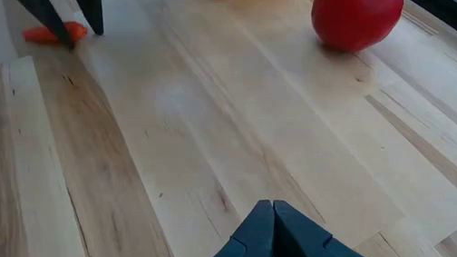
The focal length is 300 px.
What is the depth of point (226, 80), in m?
0.241
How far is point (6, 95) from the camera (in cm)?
22.9
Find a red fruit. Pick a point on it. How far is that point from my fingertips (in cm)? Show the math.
Where the fingertips would meet: at (277, 213), depth ≈ 10.9 cm
Red fruit: at (354, 21), depth ≈ 22.4 cm
Ahead = object depth - fingertip depth = 22.4 - 10.9 = 11.5 cm
Right of the fingertips ≈ 7.1 cm
Down from the fingertips ≈ -12.6 cm
Straight-line distance = √(ahead² + right² + down²) = √(11.5² + 7.1² + (-12.6)²) = 18.5 cm
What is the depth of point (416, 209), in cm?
18.4
